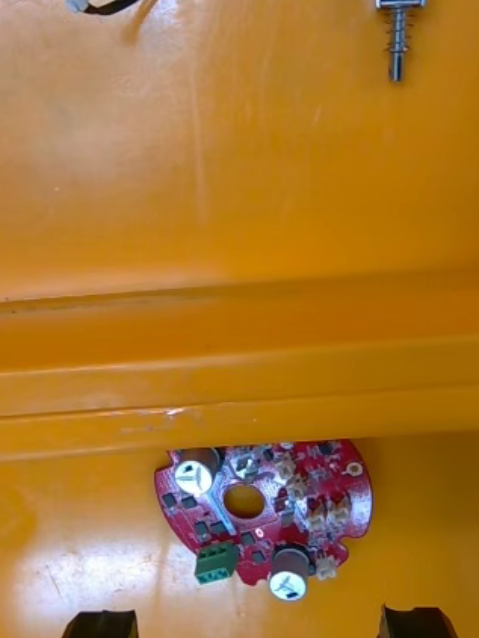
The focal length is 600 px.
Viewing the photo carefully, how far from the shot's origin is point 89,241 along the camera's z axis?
22.8cm

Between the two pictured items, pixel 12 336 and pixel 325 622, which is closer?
pixel 12 336

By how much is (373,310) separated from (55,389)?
0.337ft

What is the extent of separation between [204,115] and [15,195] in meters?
0.076

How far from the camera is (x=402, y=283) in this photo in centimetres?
21.9

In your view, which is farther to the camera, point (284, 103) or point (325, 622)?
point (325, 622)

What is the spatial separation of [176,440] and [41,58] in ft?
0.458

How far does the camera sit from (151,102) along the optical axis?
21.4 cm

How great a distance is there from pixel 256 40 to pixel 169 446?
13.9 centimetres

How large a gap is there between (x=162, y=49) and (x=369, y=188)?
87 millimetres

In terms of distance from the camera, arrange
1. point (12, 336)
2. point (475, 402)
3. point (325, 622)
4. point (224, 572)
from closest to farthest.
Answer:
point (475, 402), point (12, 336), point (224, 572), point (325, 622)

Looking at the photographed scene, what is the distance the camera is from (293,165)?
8.57 inches

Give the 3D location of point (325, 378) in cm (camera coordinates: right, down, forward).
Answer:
(2.5, 1.7, 17.2)

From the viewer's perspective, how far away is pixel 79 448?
0.181 meters

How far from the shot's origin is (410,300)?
0.201 m

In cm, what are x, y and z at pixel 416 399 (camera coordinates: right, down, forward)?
(5.2, 2.4, 17.3)

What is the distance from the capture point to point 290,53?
207 mm

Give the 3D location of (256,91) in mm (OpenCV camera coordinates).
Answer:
(6, -79, 211)

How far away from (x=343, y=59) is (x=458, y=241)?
0.078m

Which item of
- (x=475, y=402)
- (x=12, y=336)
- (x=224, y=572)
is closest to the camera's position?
(x=475, y=402)

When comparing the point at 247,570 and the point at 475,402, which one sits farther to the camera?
the point at 247,570

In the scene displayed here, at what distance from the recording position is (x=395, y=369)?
0.170m

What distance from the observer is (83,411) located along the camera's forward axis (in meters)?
0.178
